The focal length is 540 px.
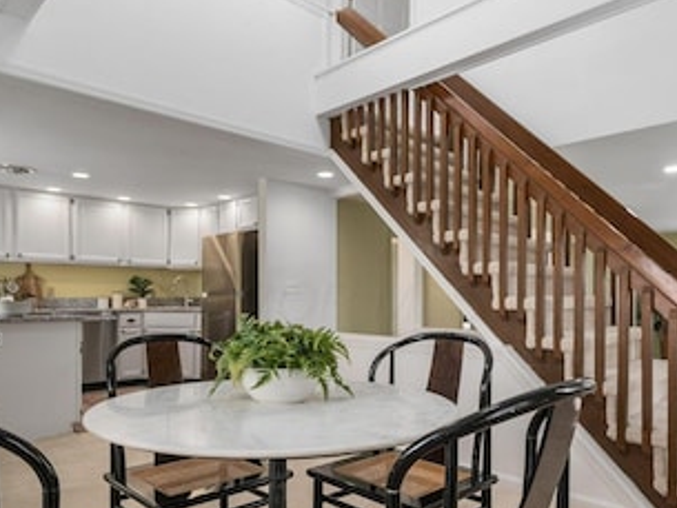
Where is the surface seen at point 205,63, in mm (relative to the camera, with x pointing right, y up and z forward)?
(-796, 1120, 3331)

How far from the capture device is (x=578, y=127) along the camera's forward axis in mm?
3407

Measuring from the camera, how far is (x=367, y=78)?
338cm

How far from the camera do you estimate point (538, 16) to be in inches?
91.3

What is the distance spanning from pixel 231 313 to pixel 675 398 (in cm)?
397

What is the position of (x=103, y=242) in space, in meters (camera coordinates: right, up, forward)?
(-2.66, 0.09, 6.10)

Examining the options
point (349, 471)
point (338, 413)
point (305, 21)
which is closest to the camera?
point (338, 413)

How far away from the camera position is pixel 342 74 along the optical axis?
12.0 feet

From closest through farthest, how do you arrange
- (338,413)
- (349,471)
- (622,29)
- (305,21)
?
1. (338,413)
2. (349,471)
3. (622,29)
4. (305,21)

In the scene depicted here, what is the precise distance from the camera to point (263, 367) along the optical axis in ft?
4.93

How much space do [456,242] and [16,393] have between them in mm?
3166

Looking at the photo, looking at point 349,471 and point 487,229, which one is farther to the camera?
point 487,229

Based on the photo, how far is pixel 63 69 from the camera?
2.77 meters

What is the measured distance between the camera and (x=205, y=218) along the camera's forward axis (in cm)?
651

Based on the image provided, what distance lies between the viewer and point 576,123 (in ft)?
11.2

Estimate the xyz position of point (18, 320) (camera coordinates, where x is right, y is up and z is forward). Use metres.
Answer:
(-2.26, -0.49, 3.77)

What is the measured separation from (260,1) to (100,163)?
186 cm

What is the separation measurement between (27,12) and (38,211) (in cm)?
357

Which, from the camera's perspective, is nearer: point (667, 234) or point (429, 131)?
point (429, 131)

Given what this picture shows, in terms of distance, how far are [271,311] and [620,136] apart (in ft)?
9.30

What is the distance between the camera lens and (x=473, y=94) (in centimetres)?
383

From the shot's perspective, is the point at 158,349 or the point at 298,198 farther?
the point at 298,198

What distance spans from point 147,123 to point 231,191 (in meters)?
2.30
